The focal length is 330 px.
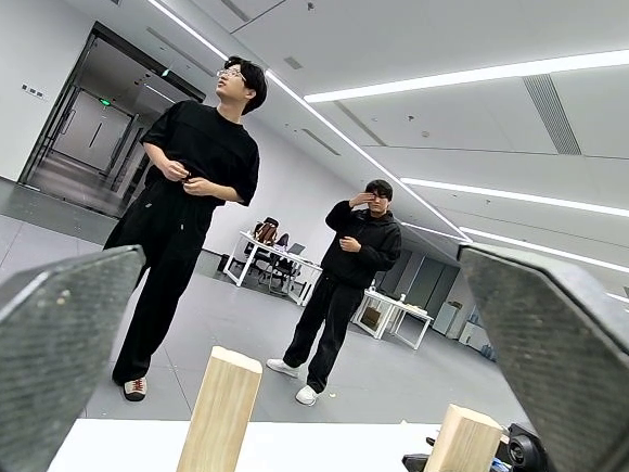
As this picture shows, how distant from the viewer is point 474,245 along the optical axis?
8.7 centimetres

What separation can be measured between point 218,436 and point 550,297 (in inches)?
10.42

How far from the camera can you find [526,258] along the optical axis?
6.8 centimetres

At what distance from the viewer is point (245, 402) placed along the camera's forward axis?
0.255m

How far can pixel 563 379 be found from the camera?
0.057m

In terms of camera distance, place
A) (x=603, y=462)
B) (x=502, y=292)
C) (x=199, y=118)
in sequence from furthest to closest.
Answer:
(x=199, y=118) → (x=502, y=292) → (x=603, y=462)

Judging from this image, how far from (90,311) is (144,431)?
0.443m

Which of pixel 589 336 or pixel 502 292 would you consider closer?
pixel 589 336

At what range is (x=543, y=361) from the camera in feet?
0.201

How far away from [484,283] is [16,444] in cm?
9.8

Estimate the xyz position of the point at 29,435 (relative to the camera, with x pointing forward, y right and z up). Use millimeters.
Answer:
(55, -48, -34)

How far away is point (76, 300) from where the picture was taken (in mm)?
66

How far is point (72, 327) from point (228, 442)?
0.770 feet

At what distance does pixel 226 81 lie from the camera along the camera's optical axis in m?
1.481

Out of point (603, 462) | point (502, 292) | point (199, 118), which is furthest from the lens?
point (199, 118)

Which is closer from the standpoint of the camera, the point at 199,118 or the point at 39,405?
the point at 39,405

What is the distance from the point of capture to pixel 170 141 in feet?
4.870

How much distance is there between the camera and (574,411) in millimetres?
55

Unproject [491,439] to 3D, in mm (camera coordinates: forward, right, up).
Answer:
(288, 160, -184)

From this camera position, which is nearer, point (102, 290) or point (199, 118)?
point (102, 290)

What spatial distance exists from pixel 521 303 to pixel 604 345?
1.8 cm

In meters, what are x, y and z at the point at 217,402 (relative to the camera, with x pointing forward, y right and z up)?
(0.251, -0.074, -0.128)

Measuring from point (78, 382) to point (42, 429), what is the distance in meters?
0.010
